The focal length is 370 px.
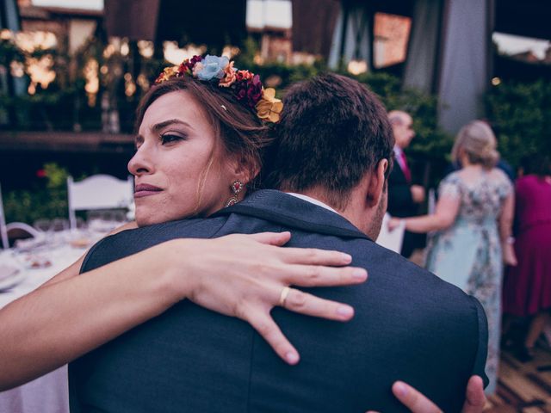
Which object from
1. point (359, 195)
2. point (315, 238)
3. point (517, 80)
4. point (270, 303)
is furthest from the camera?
point (517, 80)

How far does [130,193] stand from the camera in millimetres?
4598

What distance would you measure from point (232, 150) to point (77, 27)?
10702 millimetres

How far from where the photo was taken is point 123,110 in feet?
22.9

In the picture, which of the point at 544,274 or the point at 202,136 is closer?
the point at 202,136

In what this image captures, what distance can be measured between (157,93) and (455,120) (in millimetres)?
7179

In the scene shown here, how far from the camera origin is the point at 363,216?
46.3 inches

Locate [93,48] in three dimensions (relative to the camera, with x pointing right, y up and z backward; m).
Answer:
(-3.19, 2.77, -6.47)

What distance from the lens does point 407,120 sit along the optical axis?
3980mm

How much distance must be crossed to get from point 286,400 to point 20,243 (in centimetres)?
292

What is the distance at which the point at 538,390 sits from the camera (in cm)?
330

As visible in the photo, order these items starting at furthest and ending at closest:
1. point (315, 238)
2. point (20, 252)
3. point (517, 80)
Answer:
point (517, 80) → point (20, 252) → point (315, 238)

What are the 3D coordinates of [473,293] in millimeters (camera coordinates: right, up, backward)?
(1863, -824, -3482)

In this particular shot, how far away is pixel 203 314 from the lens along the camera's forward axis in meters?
0.78

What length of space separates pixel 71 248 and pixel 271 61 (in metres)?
4.91

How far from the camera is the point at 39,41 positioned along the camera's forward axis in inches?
256

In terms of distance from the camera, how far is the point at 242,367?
728 millimetres

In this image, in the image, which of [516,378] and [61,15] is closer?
[516,378]

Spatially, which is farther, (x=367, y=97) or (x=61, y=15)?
(x=61, y=15)

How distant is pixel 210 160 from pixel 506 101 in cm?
753

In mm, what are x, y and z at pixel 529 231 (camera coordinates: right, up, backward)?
(2695, -269, -3912)

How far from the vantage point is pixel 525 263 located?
3.93 meters

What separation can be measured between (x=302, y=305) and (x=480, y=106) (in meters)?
7.96
